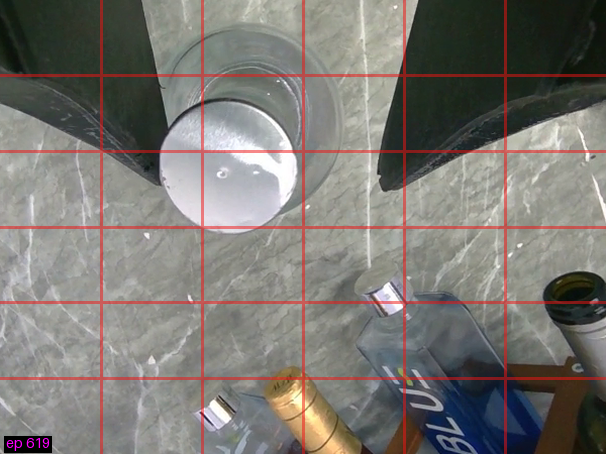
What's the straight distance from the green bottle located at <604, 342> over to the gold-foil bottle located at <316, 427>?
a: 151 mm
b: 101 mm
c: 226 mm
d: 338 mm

a: 151 mm

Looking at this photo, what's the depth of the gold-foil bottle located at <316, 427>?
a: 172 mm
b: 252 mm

b: 252 mm

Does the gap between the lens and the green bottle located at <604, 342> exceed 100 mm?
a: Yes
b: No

a: Yes

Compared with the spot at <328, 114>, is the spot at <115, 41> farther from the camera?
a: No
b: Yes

a: No

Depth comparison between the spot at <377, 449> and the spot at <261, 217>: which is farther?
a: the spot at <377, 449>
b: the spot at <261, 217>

a: the spot at <377, 449>

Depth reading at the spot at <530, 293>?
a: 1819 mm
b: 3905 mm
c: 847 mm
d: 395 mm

d: 395 mm

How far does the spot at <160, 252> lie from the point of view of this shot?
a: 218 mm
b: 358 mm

b: 358 mm

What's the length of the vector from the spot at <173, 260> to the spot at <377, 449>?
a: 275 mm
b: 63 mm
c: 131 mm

a: 275 mm

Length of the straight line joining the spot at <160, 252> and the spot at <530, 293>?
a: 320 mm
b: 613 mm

a: 320 mm

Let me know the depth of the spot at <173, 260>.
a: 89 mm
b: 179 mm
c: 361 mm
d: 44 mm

c: 361 mm

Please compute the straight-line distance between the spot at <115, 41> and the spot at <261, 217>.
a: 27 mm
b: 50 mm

b: 50 mm

